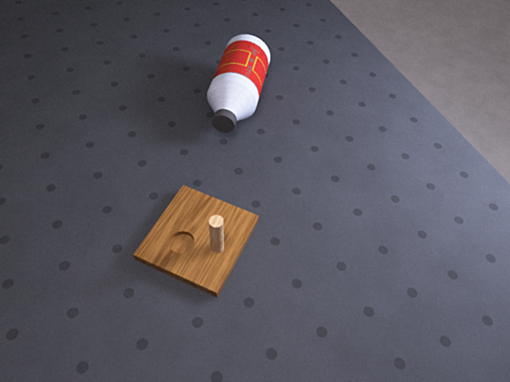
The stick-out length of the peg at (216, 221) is 54 millimeters.
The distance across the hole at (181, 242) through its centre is 28 millimeters.
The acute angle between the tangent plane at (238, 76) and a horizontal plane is 11°.
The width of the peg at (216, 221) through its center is 14 millimeters.
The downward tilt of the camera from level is 53°.
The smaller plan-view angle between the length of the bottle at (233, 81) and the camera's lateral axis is 79°.
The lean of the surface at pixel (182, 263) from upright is 90°.
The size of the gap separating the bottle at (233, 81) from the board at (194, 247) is 93 millimeters.
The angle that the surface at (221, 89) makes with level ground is 43°.
